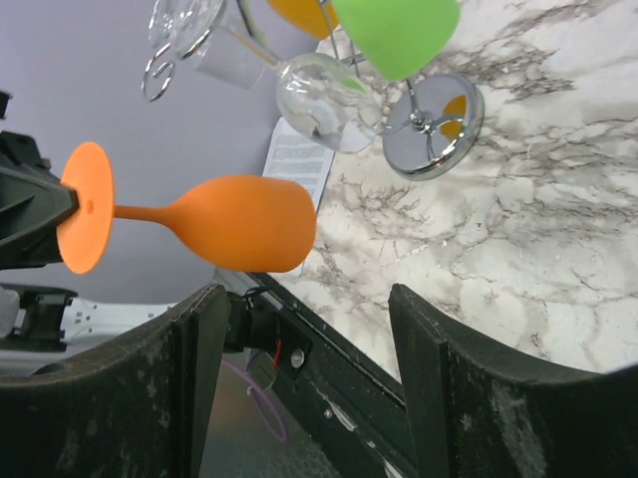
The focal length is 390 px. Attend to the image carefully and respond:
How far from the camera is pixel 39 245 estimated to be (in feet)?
0.845

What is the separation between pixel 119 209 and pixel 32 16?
584 millimetres

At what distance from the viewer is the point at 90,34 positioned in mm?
637

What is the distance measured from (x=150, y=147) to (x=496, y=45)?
60.7 centimetres

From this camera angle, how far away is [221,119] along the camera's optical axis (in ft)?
2.623

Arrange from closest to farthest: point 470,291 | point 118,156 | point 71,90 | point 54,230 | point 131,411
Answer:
point 131,411
point 54,230
point 470,291
point 71,90
point 118,156

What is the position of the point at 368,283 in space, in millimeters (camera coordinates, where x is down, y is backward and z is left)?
(58, -548, -65)

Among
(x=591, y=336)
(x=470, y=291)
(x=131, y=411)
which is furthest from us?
(x=470, y=291)

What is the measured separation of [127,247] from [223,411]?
0.373 m

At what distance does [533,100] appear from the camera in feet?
1.418

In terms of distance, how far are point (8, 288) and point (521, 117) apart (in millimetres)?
693

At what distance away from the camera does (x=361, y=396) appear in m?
0.509

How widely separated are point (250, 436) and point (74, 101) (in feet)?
2.100

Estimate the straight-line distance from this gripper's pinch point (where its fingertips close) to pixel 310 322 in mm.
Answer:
482

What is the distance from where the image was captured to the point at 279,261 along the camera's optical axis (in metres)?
0.314

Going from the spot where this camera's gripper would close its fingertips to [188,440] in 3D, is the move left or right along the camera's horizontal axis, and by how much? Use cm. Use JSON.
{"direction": "left", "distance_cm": 3.0}

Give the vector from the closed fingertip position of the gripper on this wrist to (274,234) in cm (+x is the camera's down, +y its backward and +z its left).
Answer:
(-2.5, -14.8, 3.0)

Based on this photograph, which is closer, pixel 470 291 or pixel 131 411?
pixel 131 411

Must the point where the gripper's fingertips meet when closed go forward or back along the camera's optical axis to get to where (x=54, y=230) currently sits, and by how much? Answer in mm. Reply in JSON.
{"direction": "forward", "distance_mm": 98}

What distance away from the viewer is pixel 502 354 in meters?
0.078

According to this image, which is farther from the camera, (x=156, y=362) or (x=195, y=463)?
(x=195, y=463)

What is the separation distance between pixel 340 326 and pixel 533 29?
44.9cm

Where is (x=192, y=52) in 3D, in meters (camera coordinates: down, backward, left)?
(-0.126, -0.256, 0.085)

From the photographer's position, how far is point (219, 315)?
0.446ft

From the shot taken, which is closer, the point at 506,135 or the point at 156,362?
the point at 156,362

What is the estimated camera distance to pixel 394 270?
0.520 meters

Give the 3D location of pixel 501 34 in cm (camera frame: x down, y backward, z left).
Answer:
(-26.0, -48.4, -22.5)
